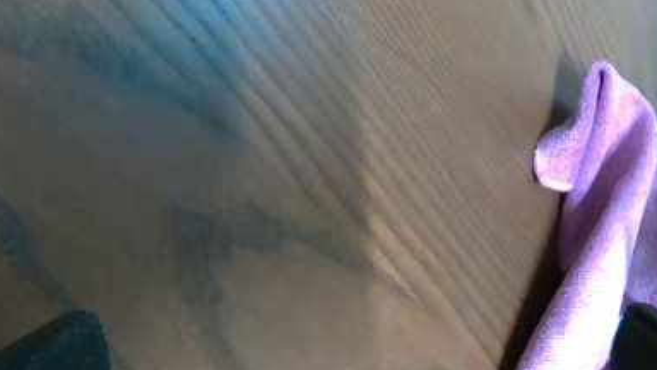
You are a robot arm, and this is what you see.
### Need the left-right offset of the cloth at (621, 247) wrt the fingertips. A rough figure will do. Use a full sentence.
Centering the tool tip on the cloth calls for a sideways translation of 14 cm to the right.

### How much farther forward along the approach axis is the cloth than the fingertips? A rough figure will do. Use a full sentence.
Ignoring sideways offset, the cloth is ahead of the fingertips along the gripper's pointing direction by 16 cm.

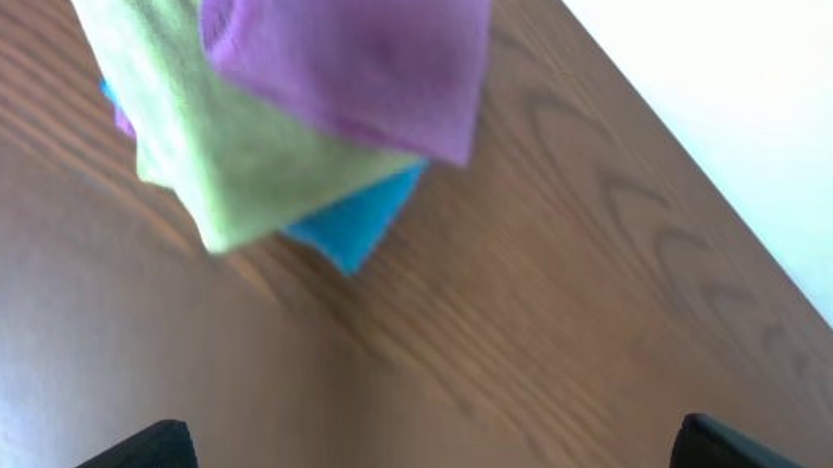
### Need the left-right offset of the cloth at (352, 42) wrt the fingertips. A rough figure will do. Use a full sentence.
Centering the tool tip on the cloth at (352, 42) calls for a sideways translation of 3 cm to the left.

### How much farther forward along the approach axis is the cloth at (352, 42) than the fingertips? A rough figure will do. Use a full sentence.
Ignoring sideways offset, the cloth at (352, 42) is ahead of the fingertips along the gripper's pointing direction by 20 cm.

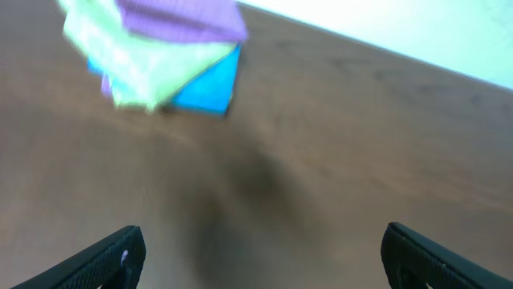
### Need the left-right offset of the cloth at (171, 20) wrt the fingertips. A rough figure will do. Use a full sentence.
Centering the tool tip on the cloth at (171, 20) calls for a sideways translation of 9 cm to the left.

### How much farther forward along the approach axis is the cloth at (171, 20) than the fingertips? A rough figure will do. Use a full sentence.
Ignoring sideways offset, the cloth at (171, 20) is ahead of the fingertips along the gripper's pointing direction by 24 cm.

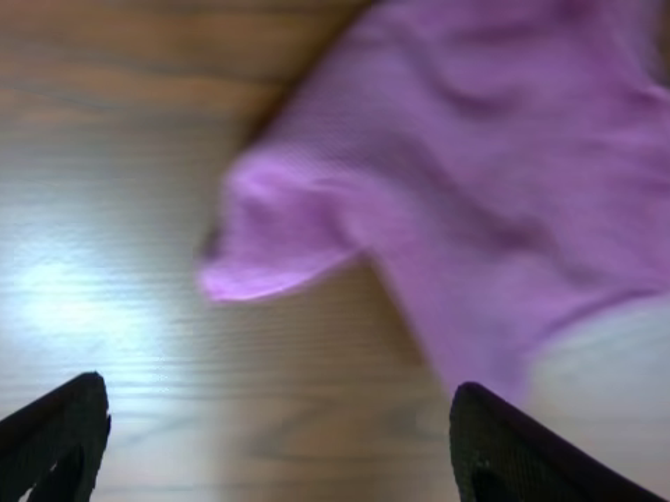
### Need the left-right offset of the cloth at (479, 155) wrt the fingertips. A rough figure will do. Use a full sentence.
Centering the tool tip on the cloth calls for a sideways translation of 11 cm to the right.

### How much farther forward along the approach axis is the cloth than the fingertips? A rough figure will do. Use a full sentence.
Ignoring sideways offset, the cloth is ahead of the fingertips along the gripper's pointing direction by 17 cm.

